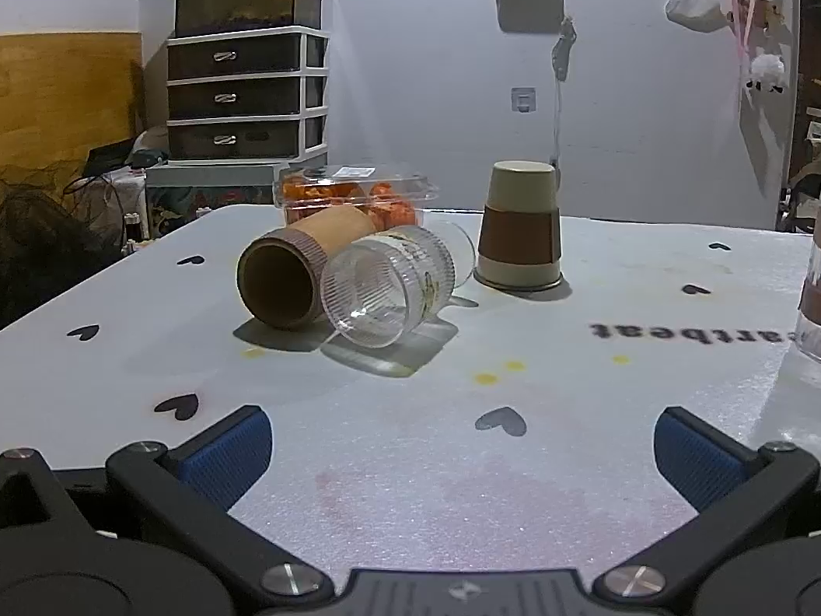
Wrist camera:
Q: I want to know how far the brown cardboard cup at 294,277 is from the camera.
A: 41.9 centimeters
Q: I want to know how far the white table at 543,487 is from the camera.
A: 26.1 centimeters
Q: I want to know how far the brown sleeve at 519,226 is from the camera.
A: 49.6 centimeters
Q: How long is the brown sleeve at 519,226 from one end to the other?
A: 7.0 centimeters
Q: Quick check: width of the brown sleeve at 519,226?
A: 4.5 centimeters
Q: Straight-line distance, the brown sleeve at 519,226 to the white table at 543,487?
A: 27.5 centimeters
